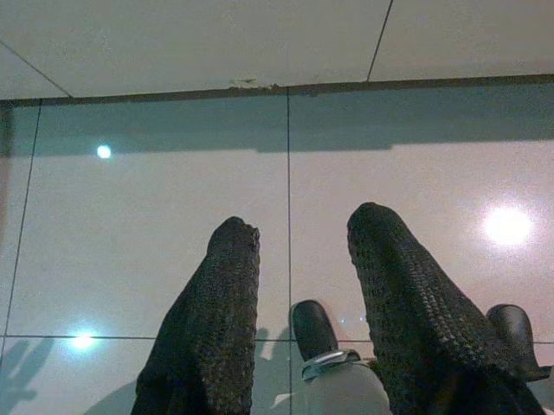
Estimate how far from the lens pixel (498, 165) is. No need to be exact.
27 inches.

what's the real distance pixel (535, 195) to pixel (498, 165)
No need to be exact.
3 inches.

how far is pixel (88, 289) from pixel (505, 336) in real life
No need to be exact.
30 inches.

